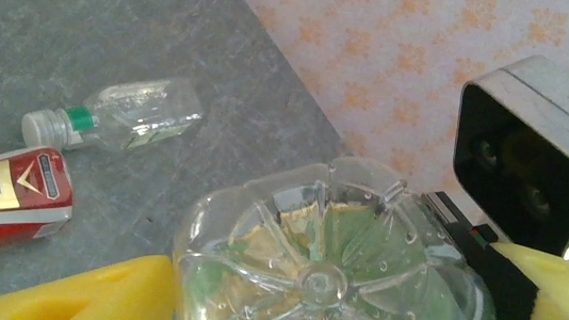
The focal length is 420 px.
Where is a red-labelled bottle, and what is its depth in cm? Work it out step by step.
Location: (27, 189)
Edges: (14, 151), (33, 238)
Apparent span = sqrt((33 - 14)**2 + (238 - 151)**2) = 89 px
Real span ~ 7.0 cm
Depth = focal length * real span / apparent span = 420 * 7.0 / 89 = 33.0 cm
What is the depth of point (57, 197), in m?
0.323
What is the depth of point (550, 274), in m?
0.073
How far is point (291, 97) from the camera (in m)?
0.678
